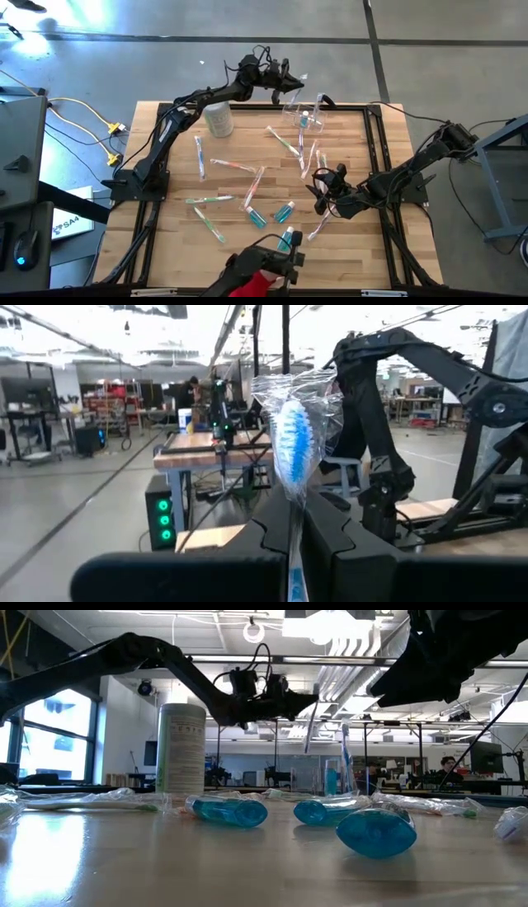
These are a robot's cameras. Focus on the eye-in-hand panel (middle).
**Looking at this photo, what's the depth of point <69, 529> (meters)? Digits only.**
2.28

**Which one is more in the foreground, point <163, 532> or point <56, 457>?**
point <163, 532>

**Determine the distance from point <56, 457> to point <517, 410>. (in meters) Digits only.**
5.83

**Which is at a greater distance from the camera, point <203, 344> or point <517, 410>?**
point <203, 344>

**So how far away from us is point <78, 414> in this picture (meters)? Digits only.**
4.65

